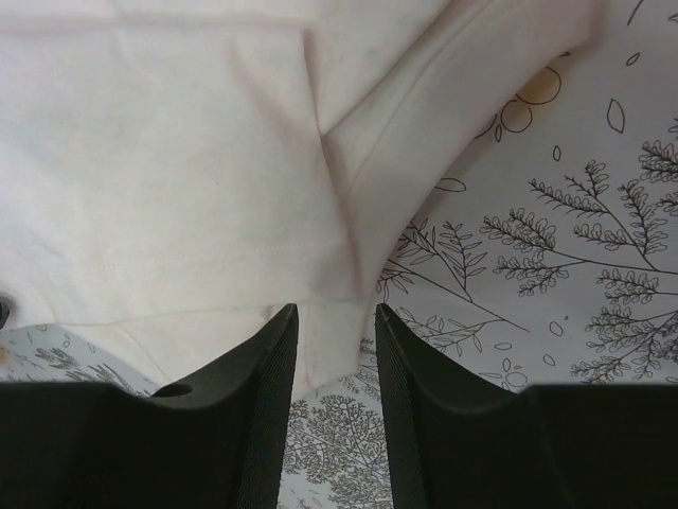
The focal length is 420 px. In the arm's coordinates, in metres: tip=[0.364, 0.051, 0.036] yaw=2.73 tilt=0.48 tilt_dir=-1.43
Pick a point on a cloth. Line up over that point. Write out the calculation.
Cloth: at (119, 265)
Where the gripper would land: (351, 281)
Gap right in the picture ≈ -0.095 m
Gap up in the picture ≈ 0.004 m
Picture right, in the arm's axes = (cos(yaw), sin(yaw)) = (cos(2.73), sin(2.73)) = (-0.916, 0.400)
Picture up, in the arm's axes = (-sin(yaw), cos(yaw)) = (-0.400, -0.916)
Move = gap right * picture right + gap up * picture up = -0.095 * (-0.916, 0.400) + 0.004 * (-0.400, -0.916) = (0.085, -0.042) m
Goal = tip + move = (0.364, 0.051) + (0.085, -0.042) = (0.449, 0.009) m
Distance to move = sqrt(0.085^2 + (-0.042)^2) = 0.095 m
Lined up to begin with (within 0.02 m)? 0.095 >= 0.02, so no
